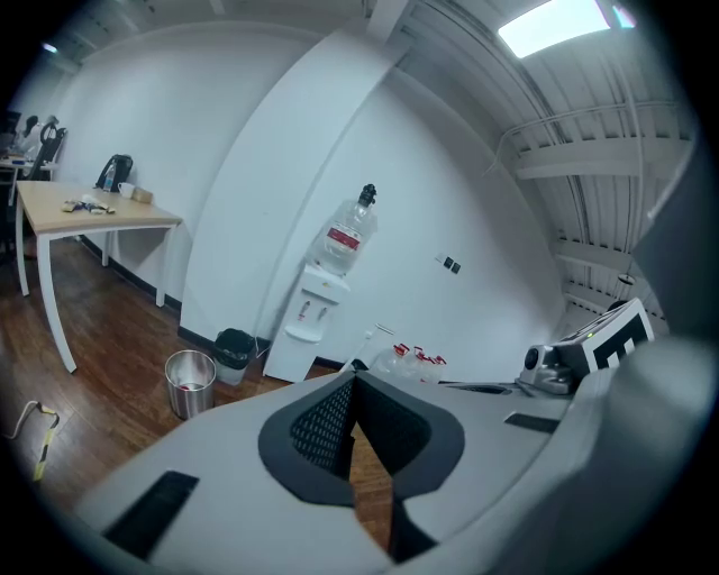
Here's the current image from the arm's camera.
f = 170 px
**Question:** distance from camera to the point at <409, 181> (metres)? Number only.
**Answer:** 1.17

**Question:** Give me the range from the camera to the point at <263, 149>. Use metres. Number only.
**Answer:** 0.71

**Question:** For this image, determine the depth of the point at <475, 182>. Use metres. Number only.
**Answer:** 1.30

**Question:** Camera-to-point at <480, 200> range (metres)? Number only.
**Answer:** 1.37

**Question:** Find the distance between the point at <452, 258> and the camera. Use metres. Number only.
**Answer:** 1.46

